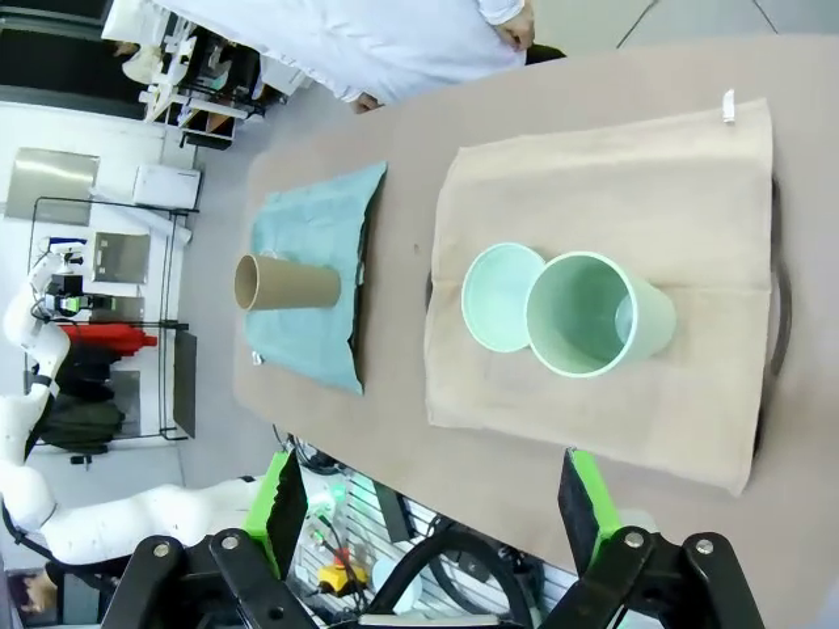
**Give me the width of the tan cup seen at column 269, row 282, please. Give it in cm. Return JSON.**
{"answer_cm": 7.0}

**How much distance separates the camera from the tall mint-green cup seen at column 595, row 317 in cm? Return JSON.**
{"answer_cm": 43.2}

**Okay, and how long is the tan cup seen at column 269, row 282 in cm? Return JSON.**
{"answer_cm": 16.7}

